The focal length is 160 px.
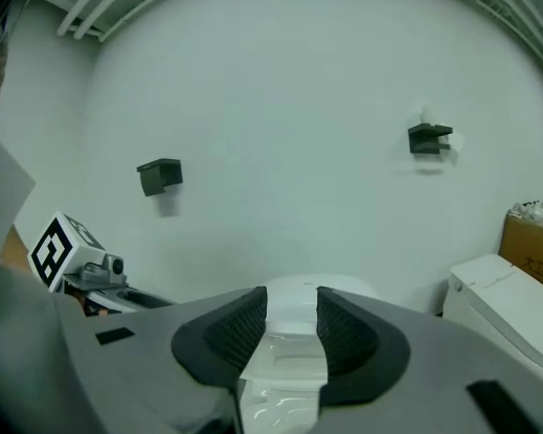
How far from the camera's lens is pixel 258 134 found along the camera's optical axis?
54.7cm

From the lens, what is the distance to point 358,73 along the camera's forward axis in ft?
1.370

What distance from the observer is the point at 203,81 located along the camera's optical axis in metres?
0.532

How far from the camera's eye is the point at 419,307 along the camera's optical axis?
58.4 centimetres

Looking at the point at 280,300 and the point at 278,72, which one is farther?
the point at 278,72

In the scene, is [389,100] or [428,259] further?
[428,259]

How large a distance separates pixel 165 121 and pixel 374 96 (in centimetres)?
90.0

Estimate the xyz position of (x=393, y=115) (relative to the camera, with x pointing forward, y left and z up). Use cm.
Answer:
(43.0, -46.3, 39.1)

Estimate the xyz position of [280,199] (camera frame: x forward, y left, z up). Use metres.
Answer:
(0.587, -0.034, 0.066)

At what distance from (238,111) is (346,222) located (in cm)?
60.3

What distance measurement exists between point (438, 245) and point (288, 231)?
2.369 ft

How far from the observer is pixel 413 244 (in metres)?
0.525

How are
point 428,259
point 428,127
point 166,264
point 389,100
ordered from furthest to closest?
point 166,264 → point 428,259 → point 389,100 → point 428,127

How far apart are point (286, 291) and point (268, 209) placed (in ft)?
1.008

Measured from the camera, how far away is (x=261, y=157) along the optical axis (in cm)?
56.5

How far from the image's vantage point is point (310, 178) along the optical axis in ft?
1.805

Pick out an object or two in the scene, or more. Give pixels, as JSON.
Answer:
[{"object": "glossy lid", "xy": [284, 388]}, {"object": "tank", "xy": [314, 292]}]

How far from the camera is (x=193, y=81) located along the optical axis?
0.539 m
